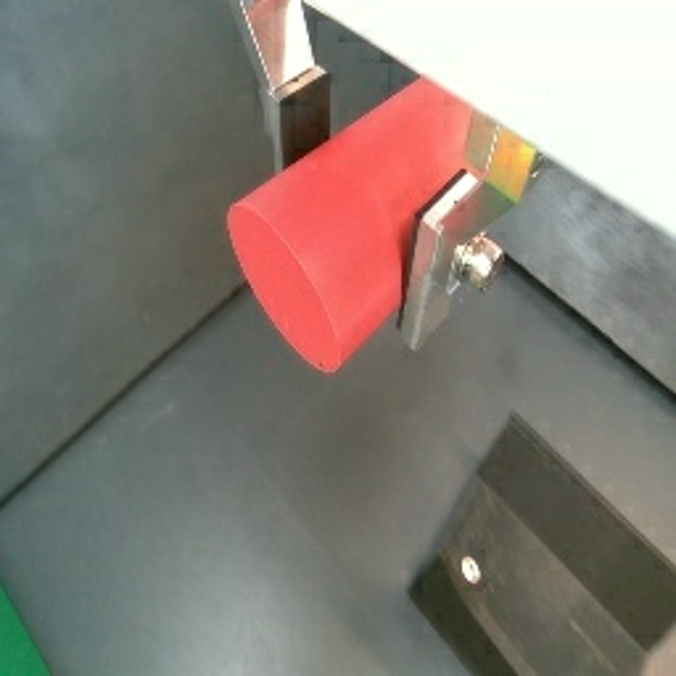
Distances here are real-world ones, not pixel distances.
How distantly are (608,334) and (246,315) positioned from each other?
294 mm

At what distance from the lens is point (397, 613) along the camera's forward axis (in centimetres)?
24.8

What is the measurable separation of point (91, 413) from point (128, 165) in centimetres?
13.1

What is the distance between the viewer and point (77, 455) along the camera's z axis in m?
0.279

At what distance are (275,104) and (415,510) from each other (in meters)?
0.212

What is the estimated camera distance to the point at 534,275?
1.172ft

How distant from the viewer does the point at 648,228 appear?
320 mm

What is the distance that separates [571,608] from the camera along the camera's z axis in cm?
24.7

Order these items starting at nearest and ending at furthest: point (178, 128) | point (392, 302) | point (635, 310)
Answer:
1. point (392, 302)
2. point (178, 128)
3. point (635, 310)

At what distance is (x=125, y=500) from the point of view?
0.879 ft

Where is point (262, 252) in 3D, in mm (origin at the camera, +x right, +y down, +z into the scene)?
(-22, -22, 133)

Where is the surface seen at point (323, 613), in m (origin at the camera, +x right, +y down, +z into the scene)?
(-0.004, 0.122, 0.246)

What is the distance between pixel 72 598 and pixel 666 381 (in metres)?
0.429

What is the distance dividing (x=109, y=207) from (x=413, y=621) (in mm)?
281

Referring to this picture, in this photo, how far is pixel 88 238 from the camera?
0.899 feet

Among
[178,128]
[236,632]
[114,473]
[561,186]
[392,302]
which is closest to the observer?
[392,302]

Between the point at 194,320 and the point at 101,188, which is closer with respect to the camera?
the point at 101,188

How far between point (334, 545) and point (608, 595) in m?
0.167

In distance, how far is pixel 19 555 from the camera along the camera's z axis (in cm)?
25.0

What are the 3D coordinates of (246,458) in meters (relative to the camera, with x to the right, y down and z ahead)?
(-0.057, 0.060, 0.284)

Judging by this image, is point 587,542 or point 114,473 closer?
point 587,542

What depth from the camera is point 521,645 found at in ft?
0.779
